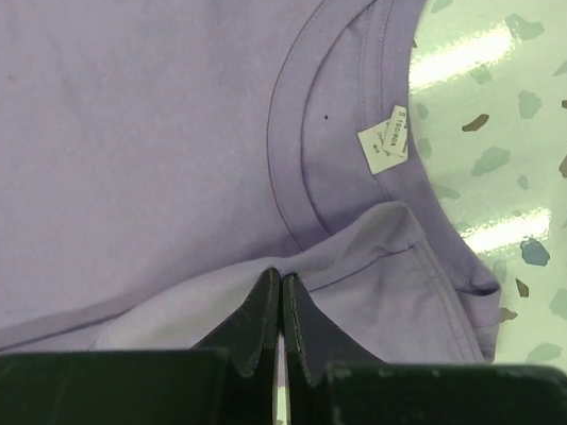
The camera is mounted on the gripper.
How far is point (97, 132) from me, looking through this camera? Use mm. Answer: 280
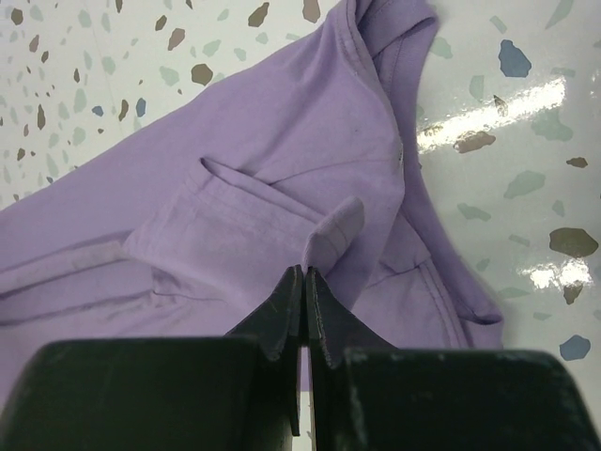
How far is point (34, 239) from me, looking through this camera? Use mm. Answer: 398
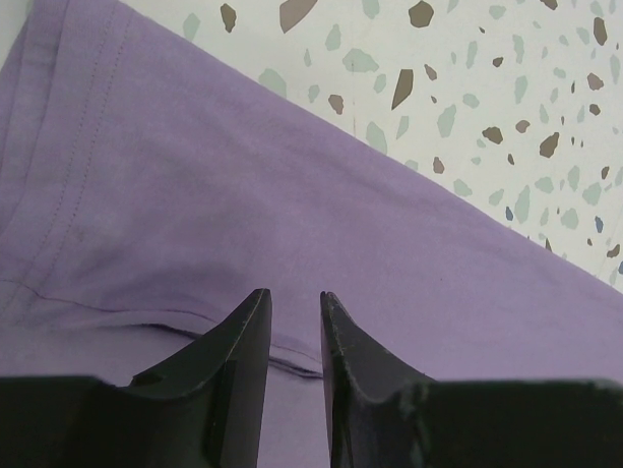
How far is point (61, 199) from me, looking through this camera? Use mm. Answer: 166
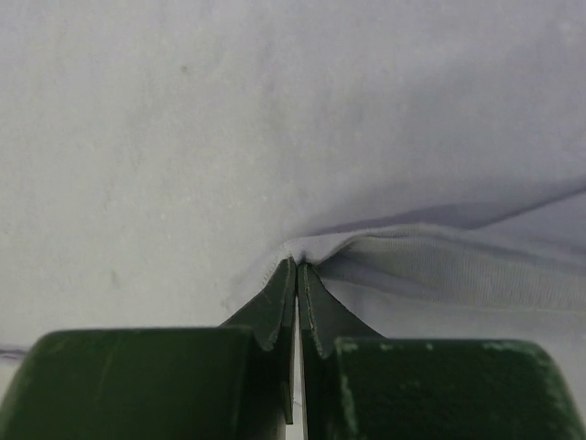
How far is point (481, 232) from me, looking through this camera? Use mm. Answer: 135
